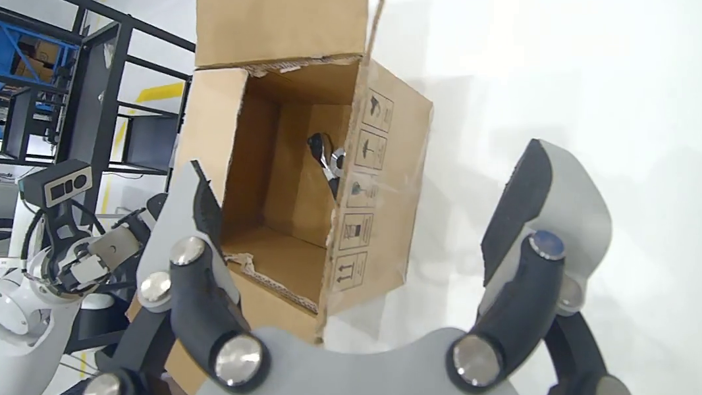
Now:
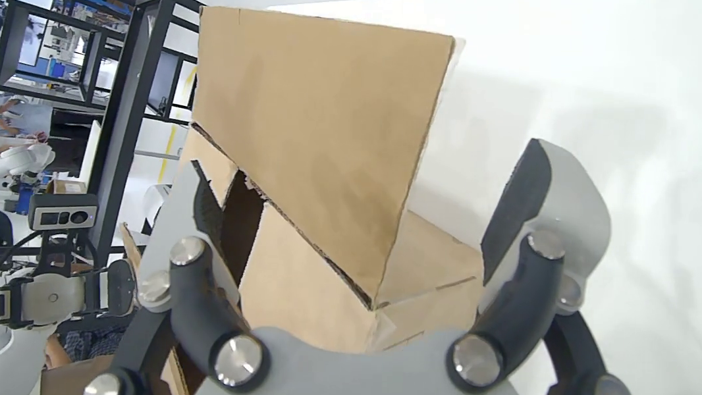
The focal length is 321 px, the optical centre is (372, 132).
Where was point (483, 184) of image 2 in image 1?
[400, 73]
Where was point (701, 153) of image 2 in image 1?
[499, 11]
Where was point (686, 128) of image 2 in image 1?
[490, 3]
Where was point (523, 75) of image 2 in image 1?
[410, 6]
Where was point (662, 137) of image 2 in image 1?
[481, 11]
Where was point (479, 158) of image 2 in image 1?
[395, 60]
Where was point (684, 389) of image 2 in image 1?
[525, 125]
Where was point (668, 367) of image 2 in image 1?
[514, 118]
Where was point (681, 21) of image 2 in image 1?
out of view
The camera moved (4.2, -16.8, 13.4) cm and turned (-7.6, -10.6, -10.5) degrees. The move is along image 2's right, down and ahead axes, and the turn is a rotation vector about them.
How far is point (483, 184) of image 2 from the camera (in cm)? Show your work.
In image 1: (400, 73)
Lens distortion: small
With the camera's turn undone = (400, 73) rotated by (7.6, 10.6, 10.5) degrees = (479, 37)
Parallax in y = 37 - 184 = -147 px
Pixels from centre = 37 - 132 = -95 px
Depth = (focal length * move down - pixels from centre * move ahead) / parallax = (321 * (-16.8) - (-95) * 13.4) / (-147) = (-5392.8 - (-1273)) / (-147) = -4119.8 / (-147) = 28.0 cm
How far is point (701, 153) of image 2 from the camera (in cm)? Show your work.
In image 1: (499, 11)
Lens distortion: too large to triangulate
Depth by eye ~ 18.5 cm
